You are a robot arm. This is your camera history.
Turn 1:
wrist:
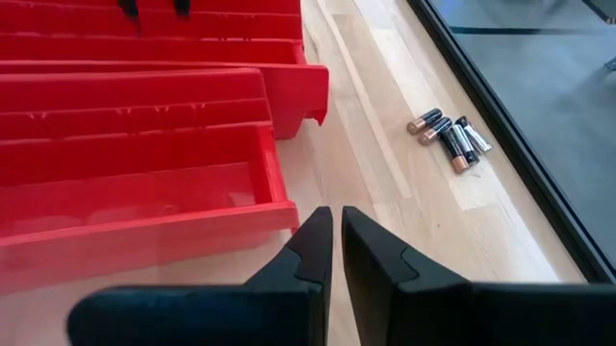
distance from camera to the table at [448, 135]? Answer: 35.2 centimetres
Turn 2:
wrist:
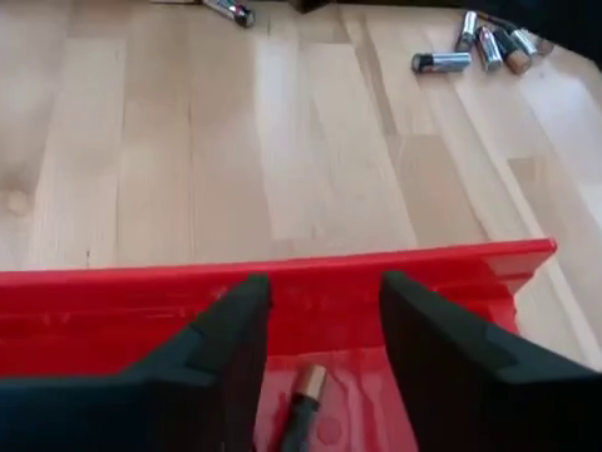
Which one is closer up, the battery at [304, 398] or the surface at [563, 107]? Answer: the battery at [304, 398]
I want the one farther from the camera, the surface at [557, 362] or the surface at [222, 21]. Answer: the surface at [222, 21]
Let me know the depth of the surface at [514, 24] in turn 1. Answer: 241.6 centimetres
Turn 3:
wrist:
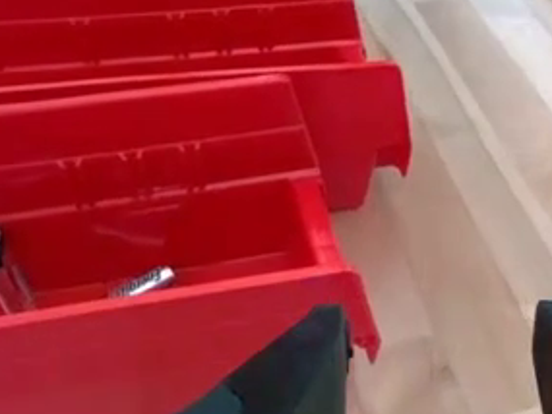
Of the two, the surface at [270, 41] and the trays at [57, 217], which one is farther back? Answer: the surface at [270, 41]
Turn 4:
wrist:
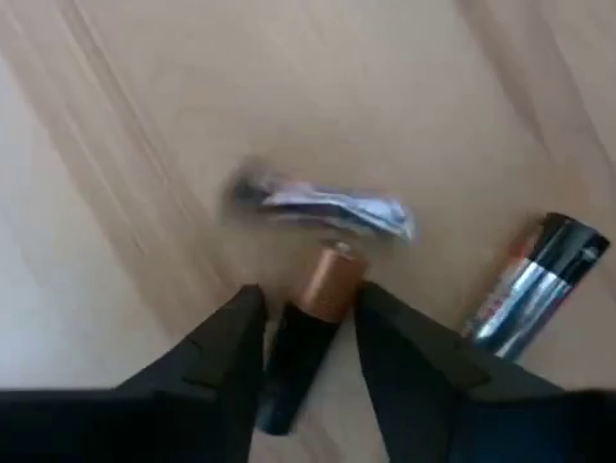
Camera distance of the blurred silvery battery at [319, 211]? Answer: 9.5 centimetres
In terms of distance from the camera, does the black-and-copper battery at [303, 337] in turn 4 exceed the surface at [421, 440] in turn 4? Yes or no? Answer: yes
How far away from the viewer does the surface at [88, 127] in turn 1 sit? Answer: 20.7 centimetres
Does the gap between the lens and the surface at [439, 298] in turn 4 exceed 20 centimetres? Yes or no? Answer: no
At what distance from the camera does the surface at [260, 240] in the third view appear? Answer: 31.7 centimetres
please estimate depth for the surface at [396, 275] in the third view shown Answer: 31.6 centimetres
